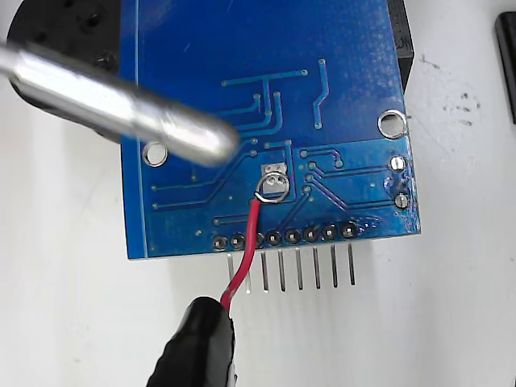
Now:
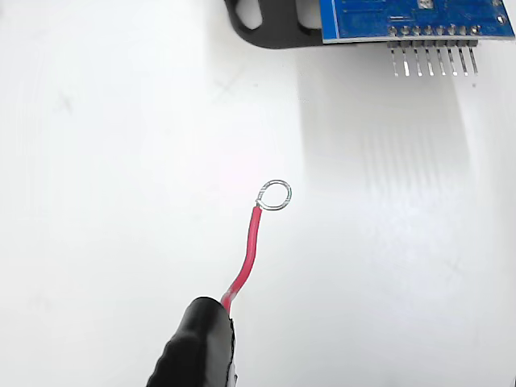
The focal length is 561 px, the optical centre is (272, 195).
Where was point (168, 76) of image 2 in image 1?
[29, 183]
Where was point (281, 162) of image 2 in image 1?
[150, 301]
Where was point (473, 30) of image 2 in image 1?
[346, 229]
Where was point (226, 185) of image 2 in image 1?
[98, 324]
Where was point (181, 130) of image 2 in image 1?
[48, 255]
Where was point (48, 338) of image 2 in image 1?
out of view
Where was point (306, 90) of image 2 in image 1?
hidden
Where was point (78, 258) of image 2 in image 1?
out of view
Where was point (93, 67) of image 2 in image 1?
out of view
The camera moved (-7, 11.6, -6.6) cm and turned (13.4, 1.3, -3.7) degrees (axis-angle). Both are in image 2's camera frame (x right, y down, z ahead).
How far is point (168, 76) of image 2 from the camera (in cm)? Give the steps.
In image 1: (29, 183)
Lens distortion: too large to triangulate
Depth by eye ≈ 31.8 cm
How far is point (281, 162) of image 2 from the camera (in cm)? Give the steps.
In image 1: (150, 301)
Lens distortion: too large to triangulate
Depth by eye ≈ 29.1 cm
